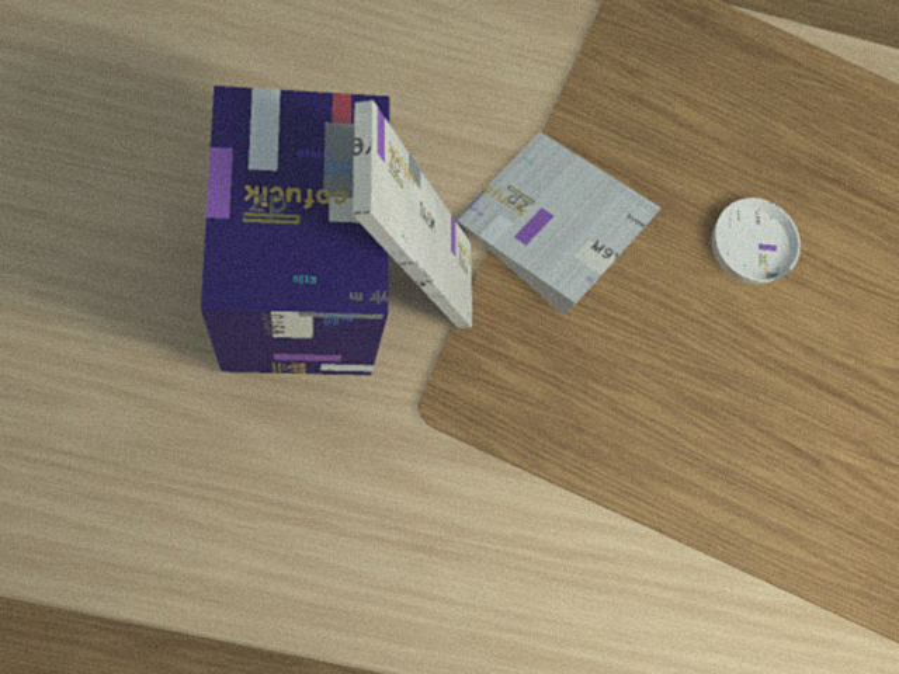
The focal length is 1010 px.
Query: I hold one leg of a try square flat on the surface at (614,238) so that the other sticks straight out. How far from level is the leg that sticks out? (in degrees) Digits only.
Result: 74
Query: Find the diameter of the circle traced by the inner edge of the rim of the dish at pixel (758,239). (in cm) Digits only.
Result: 5.7
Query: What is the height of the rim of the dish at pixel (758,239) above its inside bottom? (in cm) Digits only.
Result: 1.0
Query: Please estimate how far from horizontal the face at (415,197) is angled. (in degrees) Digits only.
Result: 67
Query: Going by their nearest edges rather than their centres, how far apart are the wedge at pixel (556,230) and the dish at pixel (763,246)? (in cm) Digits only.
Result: 4.4
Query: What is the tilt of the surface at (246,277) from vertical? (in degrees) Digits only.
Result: 90
